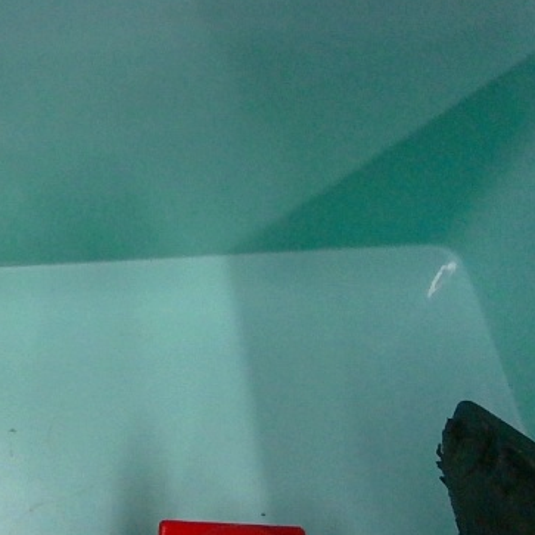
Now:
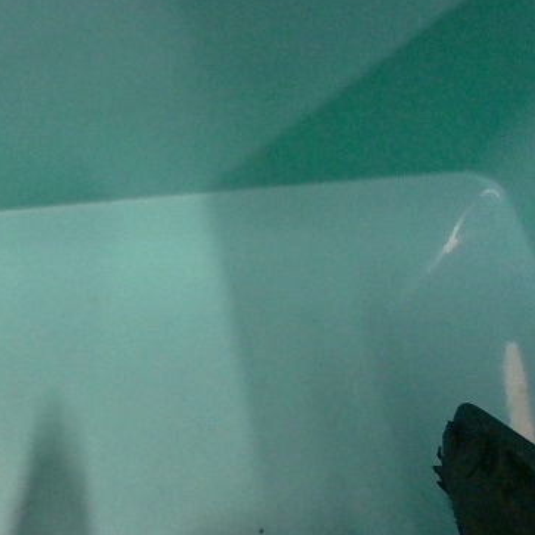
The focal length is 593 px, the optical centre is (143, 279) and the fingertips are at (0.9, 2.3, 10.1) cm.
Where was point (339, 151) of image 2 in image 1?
[337, 224]
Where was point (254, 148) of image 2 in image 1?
[272, 220]
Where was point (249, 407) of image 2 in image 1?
[255, 420]
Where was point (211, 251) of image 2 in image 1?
[229, 300]
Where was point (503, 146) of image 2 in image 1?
[462, 224]
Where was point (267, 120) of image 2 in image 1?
[283, 200]
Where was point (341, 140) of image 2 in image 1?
[340, 216]
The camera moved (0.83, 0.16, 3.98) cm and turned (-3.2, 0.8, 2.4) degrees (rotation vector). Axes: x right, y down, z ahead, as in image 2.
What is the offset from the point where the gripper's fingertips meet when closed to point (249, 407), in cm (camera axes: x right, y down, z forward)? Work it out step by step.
Same point in image 1: (255, 420)
Lens distortion: small
Without the rotation = (255, 420) rotated by (3.2, -0.8, -2.4) degrees = (250, 381)
Parallax in y = 381 - 407 = -26 px
Pixels from centre = 381 - 279 = 102 px
Depth = (focal length * move down - pixels from centre * move ahead) / parallax = (593 * 0.16 - 102 * 3.98) / (-26) = (94.88 - 405.96) / (-26) = -311.08 / (-26) = 12.0 cm
Right of the camera = (x - centre x) * depth / focal length = (249 - 143) * 12.0 / 593 = 2.1 cm
Down from the camera = (y - centre y) * depth / focal length = (407 - 279) * 12.0 / 593 = 2.6 cm
Offset = (right, down, depth) - fingertips = (2.1, 2.6, 12.0) - (0.9, 2.3, 10.1) = (1.2, 0.3, 1.9) cm
If I closed now, would that point be between the fingertips? maybe
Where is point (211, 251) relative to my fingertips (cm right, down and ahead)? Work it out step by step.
Same point in image 1: (229, 300)
Lens distortion: small
Without the rotation = (229, 300) rotated by (3.2, -0.8, -2.4) degrees = (221, 263)
Parallax in y = 263 - 251 = 12 px
Pixels from centre = 263 - 279 = -16 px
Depth = (focal length * move down - pixels from centre * move ahead) / parallax = (593 * 0.16 - (-16) * 3.98) / 12 = (94.88 - (-63.68)) / 12 = 158.56 / 12 = 13.2 cm
Right of the camera = (x - centre x) * depth / focal length = (211 - 143) * 13.2 / 593 = 1.5 cm
Down from the camera = (y - centre y) * depth / focal length = (251 - 279) * 13.2 / 593 = -0.6 cm
Offset = (right, down, depth) - fingertips = (1.5, -0.6, 13.2) - (0.9, 2.3, 10.1) = (0.6, -2.9, 3.1) cm
If I closed now, would that point be between the fingertips? no
